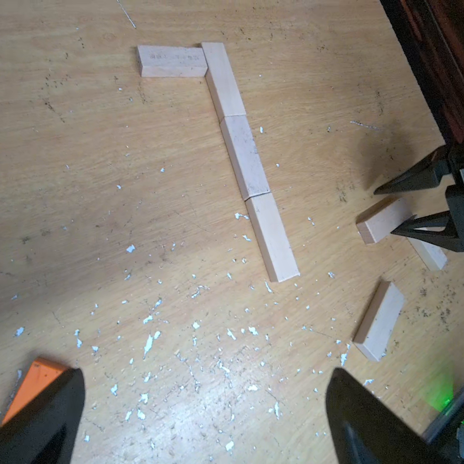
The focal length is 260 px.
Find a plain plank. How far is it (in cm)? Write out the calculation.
Pixel: (380, 319)
Edge pixels: (364, 355), (396, 287)
Size in pixels = sqrt((396 - 364)**2 + (355 - 287)**2) = 75 px
Physical size ~ 9.3 cm
Distance from the camera = focal length * physical size / size in pixels = 260 * 9.3 / 75 = 32.2 cm
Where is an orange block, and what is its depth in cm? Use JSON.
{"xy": [45, 371], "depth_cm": 19.1}
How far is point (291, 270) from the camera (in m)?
0.281
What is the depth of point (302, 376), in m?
0.273
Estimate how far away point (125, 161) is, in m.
0.256
